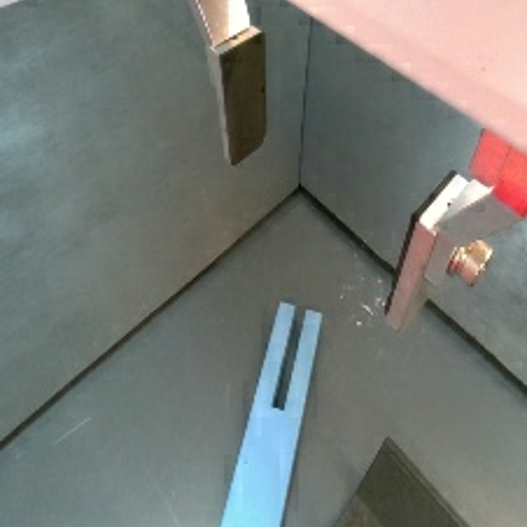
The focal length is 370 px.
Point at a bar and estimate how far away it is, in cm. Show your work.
Position in the image: (278, 432)
Endpoints: (247, 422), (299, 435)
Size in the image = sqrt((299 - 247)^2 + (435 - 422)^2) = 54 px
Actual size: about 4.0 cm
Depth = focal length * actual size / size in the image = 370 * 4.0 / 54 = 27.4 cm
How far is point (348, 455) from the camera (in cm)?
28.2
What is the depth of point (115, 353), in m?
0.322
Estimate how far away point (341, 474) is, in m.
0.276
